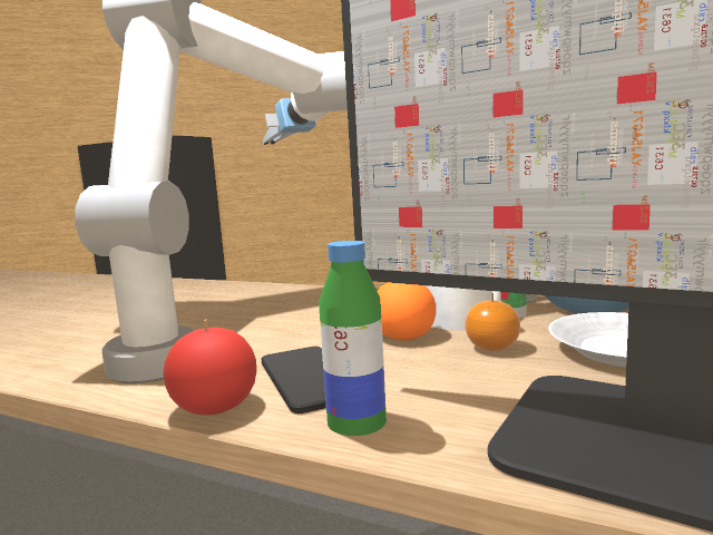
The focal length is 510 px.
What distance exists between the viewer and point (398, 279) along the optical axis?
464 mm

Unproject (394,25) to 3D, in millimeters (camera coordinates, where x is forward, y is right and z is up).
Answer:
(420, 32, 199)

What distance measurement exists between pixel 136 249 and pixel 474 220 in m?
0.356

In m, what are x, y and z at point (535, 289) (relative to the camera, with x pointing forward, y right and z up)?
(0.398, 0.139, -0.017)

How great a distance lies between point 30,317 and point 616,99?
91.8 cm

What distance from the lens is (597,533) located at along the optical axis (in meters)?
0.305

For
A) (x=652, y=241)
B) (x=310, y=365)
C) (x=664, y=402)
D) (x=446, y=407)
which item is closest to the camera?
(x=652, y=241)

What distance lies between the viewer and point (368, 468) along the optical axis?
37.0 centimetres

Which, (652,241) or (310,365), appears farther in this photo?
(310,365)

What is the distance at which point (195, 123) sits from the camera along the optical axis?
2.728 m

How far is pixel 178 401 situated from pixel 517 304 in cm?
46.0

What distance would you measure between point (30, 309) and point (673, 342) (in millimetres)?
989

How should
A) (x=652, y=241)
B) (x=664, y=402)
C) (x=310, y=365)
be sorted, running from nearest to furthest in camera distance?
1. (x=652, y=241)
2. (x=664, y=402)
3. (x=310, y=365)

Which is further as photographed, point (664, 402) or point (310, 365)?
point (310, 365)

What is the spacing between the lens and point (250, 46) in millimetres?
649

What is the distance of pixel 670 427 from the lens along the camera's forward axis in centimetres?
37.2

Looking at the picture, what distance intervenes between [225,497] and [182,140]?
1.416 m

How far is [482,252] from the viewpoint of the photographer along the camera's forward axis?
1.362 feet

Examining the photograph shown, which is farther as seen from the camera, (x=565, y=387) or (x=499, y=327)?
(x=499, y=327)

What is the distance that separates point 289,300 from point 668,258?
63.0 centimetres

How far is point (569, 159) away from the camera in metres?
0.367

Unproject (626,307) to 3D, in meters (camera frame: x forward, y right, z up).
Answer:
(0.673, 0.356, -0.052)

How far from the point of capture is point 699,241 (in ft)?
1.093
